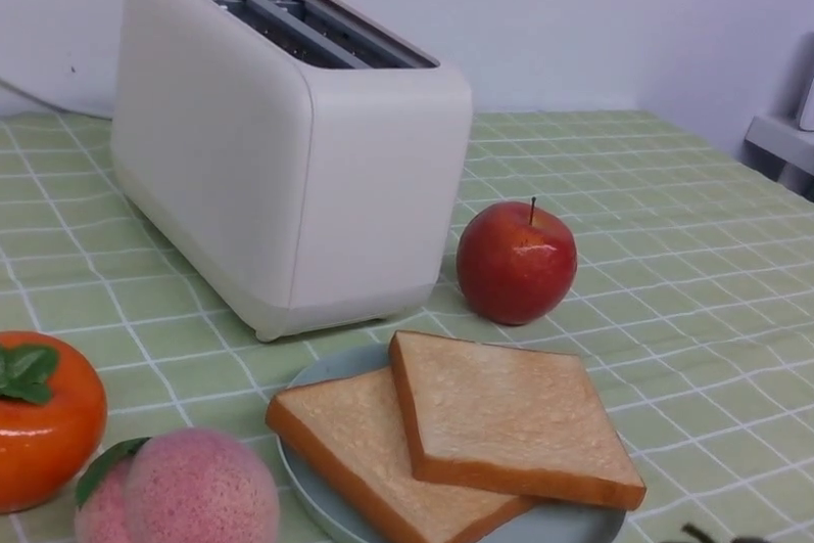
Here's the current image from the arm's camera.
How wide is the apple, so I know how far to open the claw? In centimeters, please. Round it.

8 centimetres

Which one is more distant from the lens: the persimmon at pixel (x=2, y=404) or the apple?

The apple

